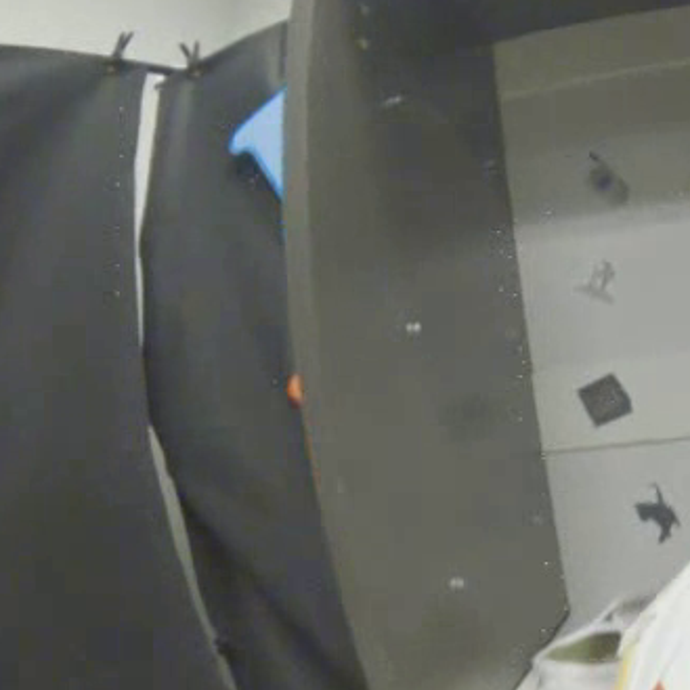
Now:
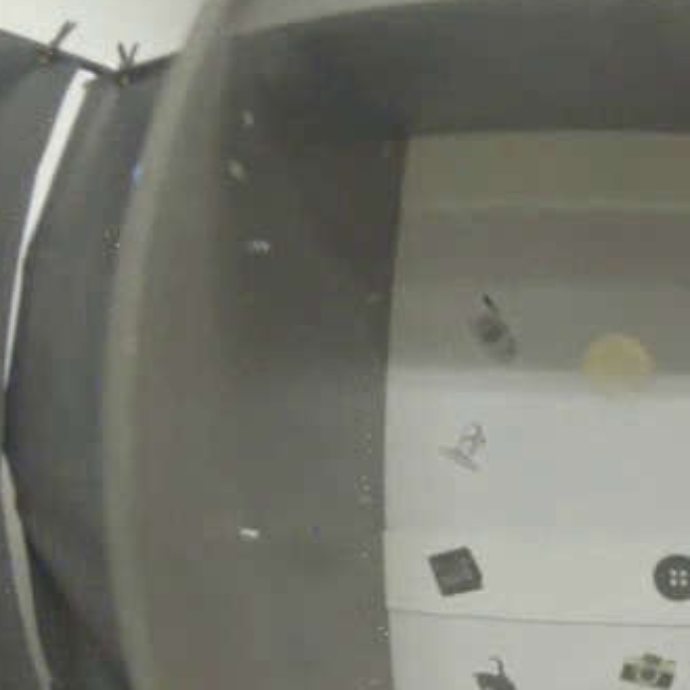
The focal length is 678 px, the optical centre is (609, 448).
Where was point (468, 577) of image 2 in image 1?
[617, 404]
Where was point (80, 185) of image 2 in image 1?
[179, 168]
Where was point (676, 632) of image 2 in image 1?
out of view
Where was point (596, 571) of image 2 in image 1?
out of view
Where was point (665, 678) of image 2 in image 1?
out of view
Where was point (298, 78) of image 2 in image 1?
out of view
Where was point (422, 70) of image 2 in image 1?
out of view
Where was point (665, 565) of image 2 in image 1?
out of view
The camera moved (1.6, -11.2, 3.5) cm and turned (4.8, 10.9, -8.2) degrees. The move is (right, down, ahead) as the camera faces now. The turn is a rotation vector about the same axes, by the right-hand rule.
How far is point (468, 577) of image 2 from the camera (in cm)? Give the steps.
In image 1: (617, 404)
Lens distortion: too large to triangulate
Depth by eye: about 49.1 cm
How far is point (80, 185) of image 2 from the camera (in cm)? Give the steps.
In image 1: (179, 168)
Lens distortion: too large to triangulate
Depth by eye: about 66.0 cm
